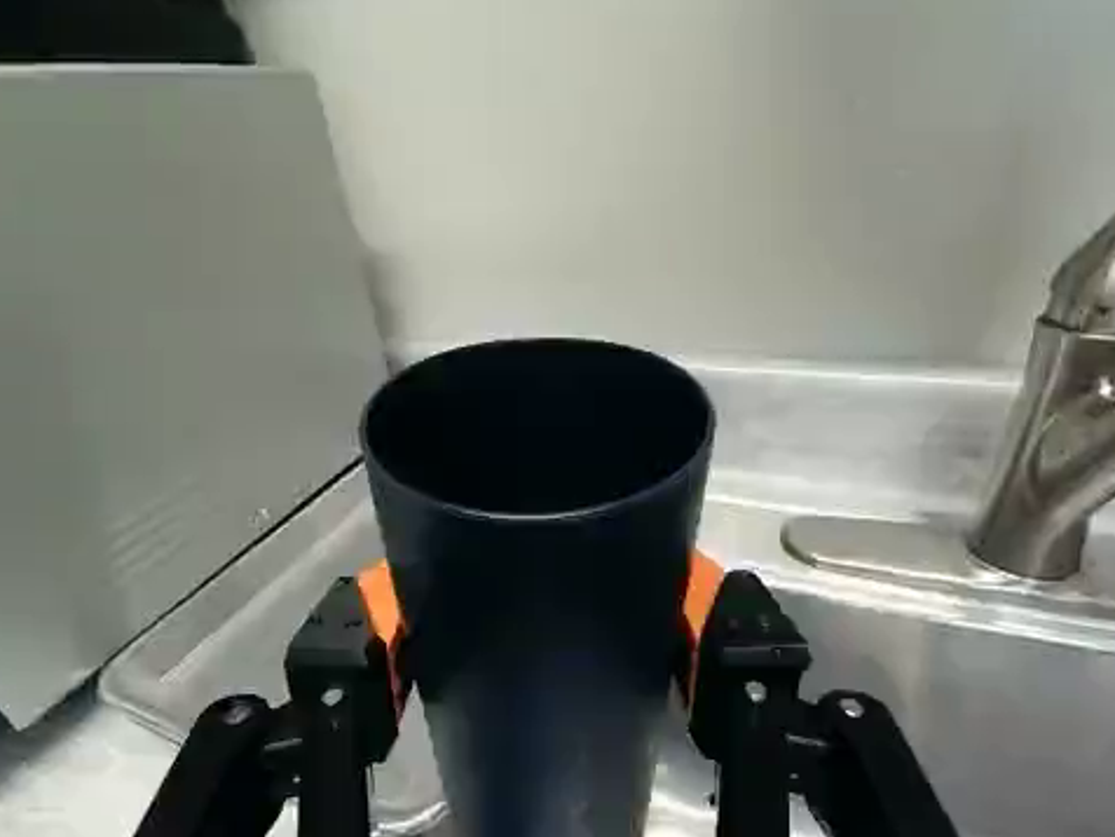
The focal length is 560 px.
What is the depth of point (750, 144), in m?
0.380
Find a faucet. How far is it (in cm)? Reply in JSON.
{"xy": [1055, 441], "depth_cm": 28.1}
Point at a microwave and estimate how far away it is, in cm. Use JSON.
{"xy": [50, 331], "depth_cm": 27.6}
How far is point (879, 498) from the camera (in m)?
0.425
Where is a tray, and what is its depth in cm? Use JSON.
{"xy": [272, 627], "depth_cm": 37.2}
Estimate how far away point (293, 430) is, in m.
0.423
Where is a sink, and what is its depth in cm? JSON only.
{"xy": [984, 753], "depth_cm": 34.1}
